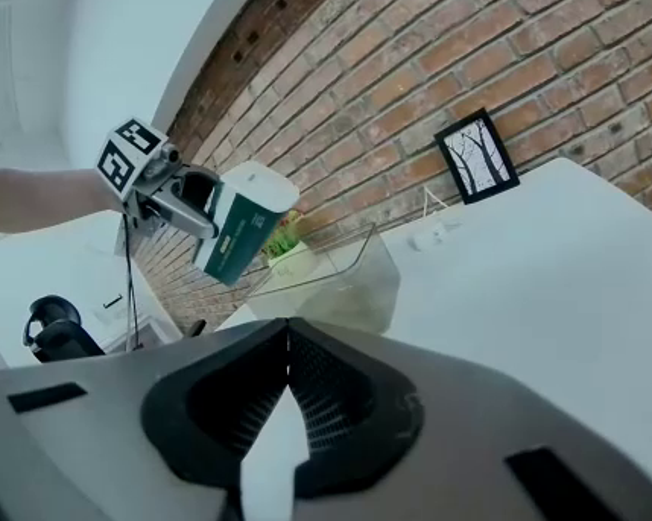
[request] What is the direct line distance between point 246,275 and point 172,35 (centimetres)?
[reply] 89.8
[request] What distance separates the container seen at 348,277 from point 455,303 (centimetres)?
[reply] 12.4
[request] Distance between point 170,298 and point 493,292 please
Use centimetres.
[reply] 203.9
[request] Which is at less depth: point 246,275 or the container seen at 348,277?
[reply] container seen at 348,277
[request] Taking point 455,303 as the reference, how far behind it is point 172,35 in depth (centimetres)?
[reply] 9.0
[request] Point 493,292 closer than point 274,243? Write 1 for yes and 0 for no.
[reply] 1
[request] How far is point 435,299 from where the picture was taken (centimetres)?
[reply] 27.3
